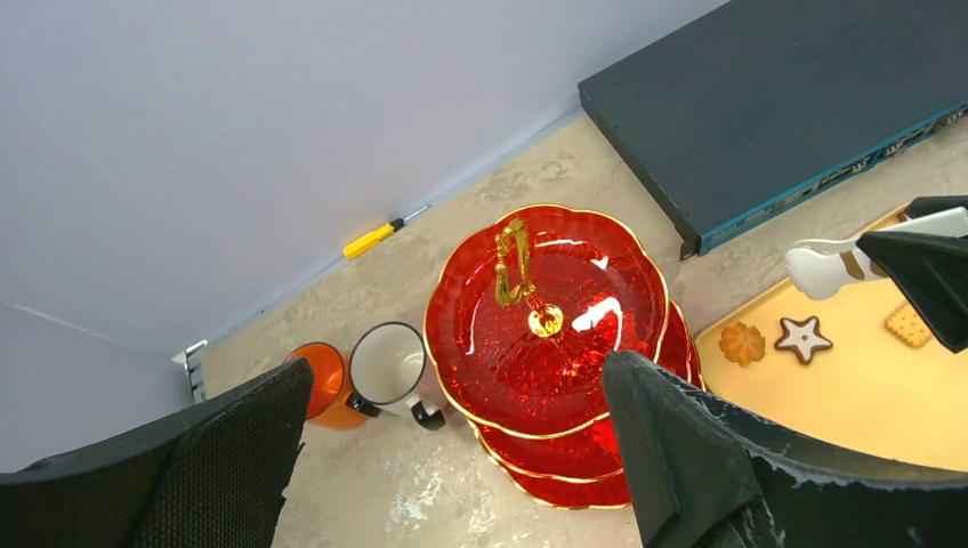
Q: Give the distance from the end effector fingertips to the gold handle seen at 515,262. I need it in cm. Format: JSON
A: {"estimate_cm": 20.0}
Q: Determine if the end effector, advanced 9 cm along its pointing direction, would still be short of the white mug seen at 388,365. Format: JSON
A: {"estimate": true}
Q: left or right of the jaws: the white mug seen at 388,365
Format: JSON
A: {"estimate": "left"}
